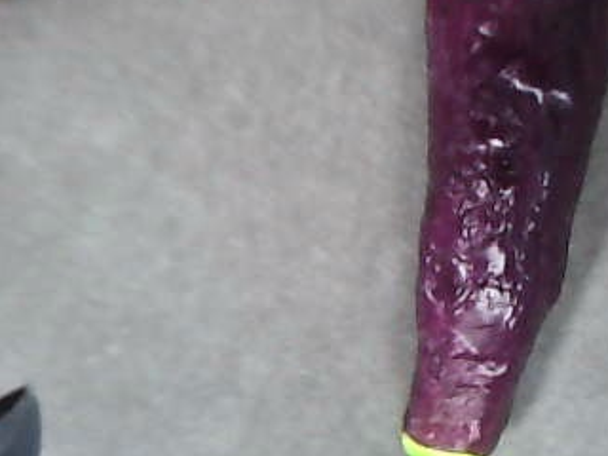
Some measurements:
Question: Next, the distance between the point at <375, 411> and the point at <209, 16>. Give it in inches. Reply in plain English.
Answer: From the point at <375, 411> to the point at <209, 16> it is 4.9 in.

Question: How far off is the point at <401, 223> from the point at <35, 316> in inches? Reply in plain English.
Answer: As the crow flies, the point at <35, 316> to the point at <401, 223> is 4.9 in.

Question: Distance of the point at <375, 411> from camera < 7 in? Yes or no?
Answer: no

